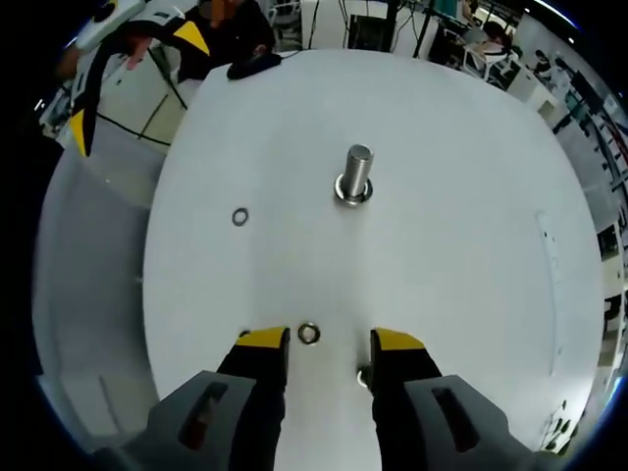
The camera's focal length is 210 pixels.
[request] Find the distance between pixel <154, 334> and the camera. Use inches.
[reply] 6.1 in
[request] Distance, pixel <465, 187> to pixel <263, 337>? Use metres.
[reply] 0.261 m
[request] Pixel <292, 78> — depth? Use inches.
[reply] 10.6 in
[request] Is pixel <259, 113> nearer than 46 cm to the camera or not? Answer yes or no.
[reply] yes
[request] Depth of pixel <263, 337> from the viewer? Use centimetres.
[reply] 9.4 cm
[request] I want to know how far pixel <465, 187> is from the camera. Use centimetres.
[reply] 20.6 cm
